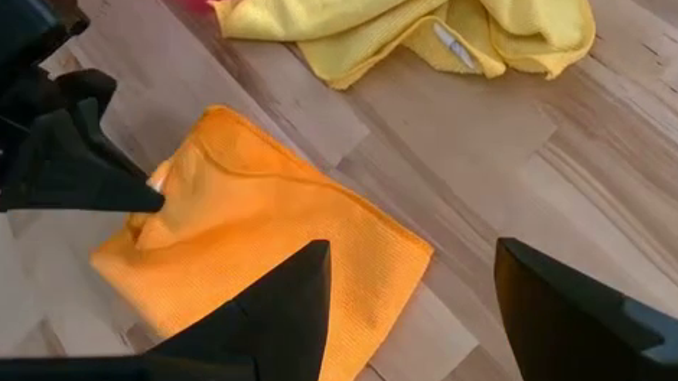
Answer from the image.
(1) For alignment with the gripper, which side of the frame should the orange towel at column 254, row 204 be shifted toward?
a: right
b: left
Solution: a
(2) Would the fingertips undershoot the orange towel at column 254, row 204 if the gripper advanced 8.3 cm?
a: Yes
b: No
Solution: a
